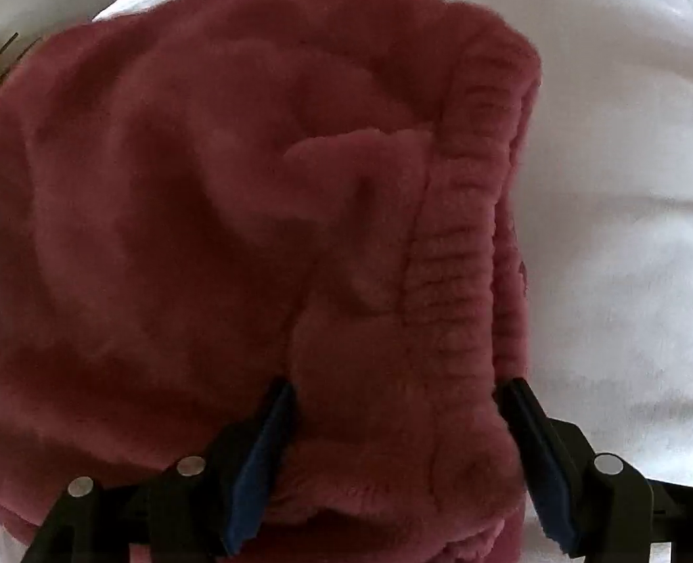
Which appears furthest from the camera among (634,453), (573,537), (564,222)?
(564,222)

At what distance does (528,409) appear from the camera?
90 mm

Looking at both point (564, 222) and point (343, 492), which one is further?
point (564, 222)

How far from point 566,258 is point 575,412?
0.245 feet

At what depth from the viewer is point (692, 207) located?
0.17 meters

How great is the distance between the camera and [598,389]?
0.480 ft

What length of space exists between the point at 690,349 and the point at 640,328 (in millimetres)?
33

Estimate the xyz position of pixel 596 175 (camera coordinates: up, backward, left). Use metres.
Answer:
(0.060, -0.187, -0.137)

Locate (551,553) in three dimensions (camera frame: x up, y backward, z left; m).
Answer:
(-0.124, -0.133, -0.088)

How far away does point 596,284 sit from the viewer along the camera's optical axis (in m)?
0.17

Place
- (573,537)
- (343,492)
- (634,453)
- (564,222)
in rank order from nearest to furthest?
(573,537)
(343,492)
(634,453)
(564,222)

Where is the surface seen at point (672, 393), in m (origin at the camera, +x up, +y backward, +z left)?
(-0.053, -0.136, -0.150)

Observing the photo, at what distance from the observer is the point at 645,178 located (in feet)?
0.59

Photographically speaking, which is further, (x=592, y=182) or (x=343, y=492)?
(x=592, y=182)

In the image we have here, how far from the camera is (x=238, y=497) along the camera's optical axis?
7.1 cm

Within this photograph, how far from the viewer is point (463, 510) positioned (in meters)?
0.08

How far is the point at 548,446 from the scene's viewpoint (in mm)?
77

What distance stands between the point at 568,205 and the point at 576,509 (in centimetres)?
16.7

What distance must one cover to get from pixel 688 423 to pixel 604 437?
5.0cm

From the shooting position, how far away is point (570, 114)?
20.6cm

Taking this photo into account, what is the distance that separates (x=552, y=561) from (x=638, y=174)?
213 millimetres

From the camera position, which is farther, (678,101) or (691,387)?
(678,101)
